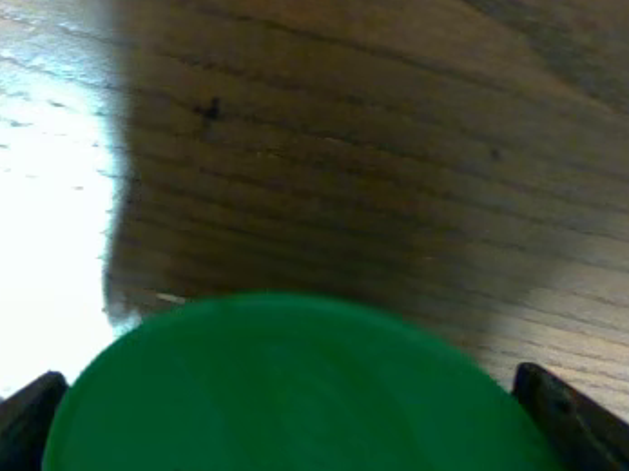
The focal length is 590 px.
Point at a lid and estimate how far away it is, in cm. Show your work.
Position in the image: (276, 415)
Opposite edges: (57, 413), (524, 413)
Apparent size = 524 - 57 = 467 px
Real size ≈ 6.2 cm
Distance from the camera = focal length × real size / apparent size = 590 × 6.2 / 467 = 7.8 cm
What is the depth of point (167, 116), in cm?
9.3
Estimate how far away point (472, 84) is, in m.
0.09
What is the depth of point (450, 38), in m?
0.09
